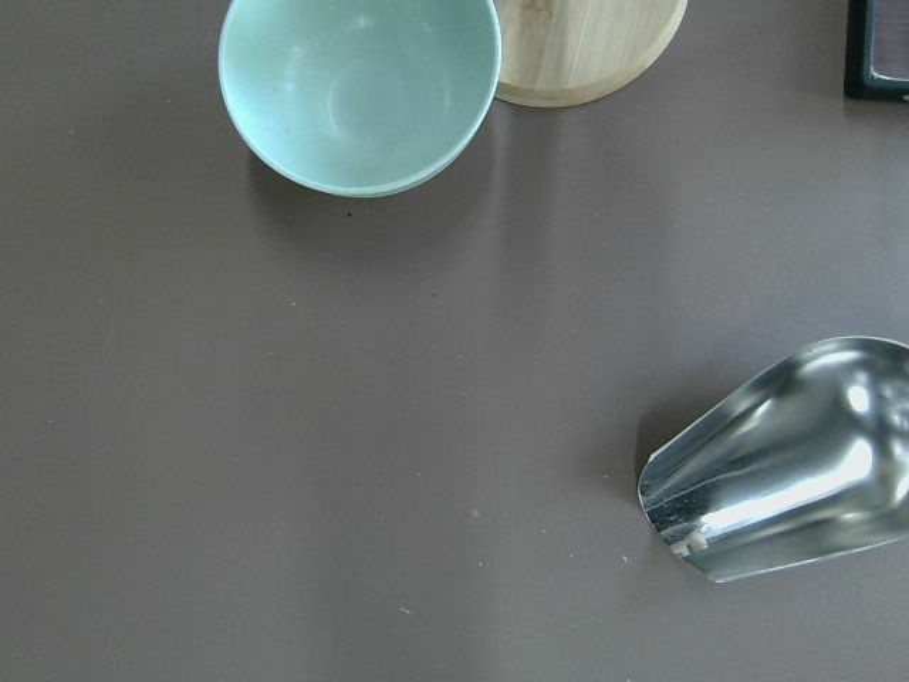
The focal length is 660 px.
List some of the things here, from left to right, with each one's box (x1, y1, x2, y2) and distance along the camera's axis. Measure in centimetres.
1. light green bowl: [219, 0, 501, 197], 36.1 cm
2. round wooden board: [496, 0, 687, 107], 35.3 cm
3. metal scoop: [638, 337, 909, 583], 32.3 cm

